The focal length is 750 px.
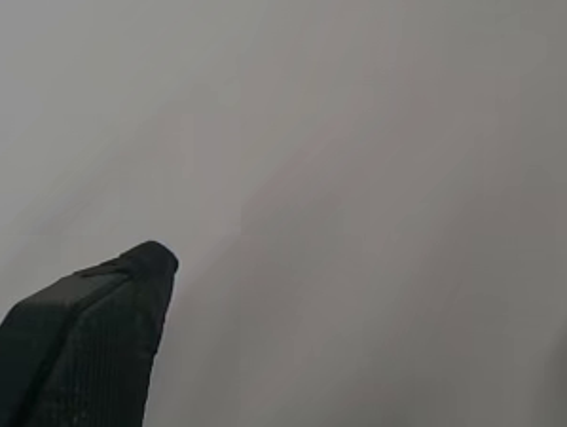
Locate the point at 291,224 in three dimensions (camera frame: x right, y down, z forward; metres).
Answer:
(0.002, 0.002, 0.148)

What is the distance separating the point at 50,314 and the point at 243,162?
83 millimetres

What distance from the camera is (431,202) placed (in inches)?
5.78

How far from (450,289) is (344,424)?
0.03 metres

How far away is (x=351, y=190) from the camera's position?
150mm

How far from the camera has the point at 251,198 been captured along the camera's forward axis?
0.496 ft

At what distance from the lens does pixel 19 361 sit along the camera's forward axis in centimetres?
7.0

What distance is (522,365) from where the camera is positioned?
13.0 cm

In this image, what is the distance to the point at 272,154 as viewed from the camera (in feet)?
0.51

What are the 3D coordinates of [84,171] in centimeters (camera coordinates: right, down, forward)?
(-4.0, -0.9, 15.8)

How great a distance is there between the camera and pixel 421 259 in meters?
0.14

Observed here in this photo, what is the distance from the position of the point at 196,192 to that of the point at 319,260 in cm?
2.9

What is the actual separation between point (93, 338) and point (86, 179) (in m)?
0.08

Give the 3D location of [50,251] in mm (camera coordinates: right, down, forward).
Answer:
(-45, 7, 150)

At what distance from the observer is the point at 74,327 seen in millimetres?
75

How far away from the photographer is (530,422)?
0.12 metres
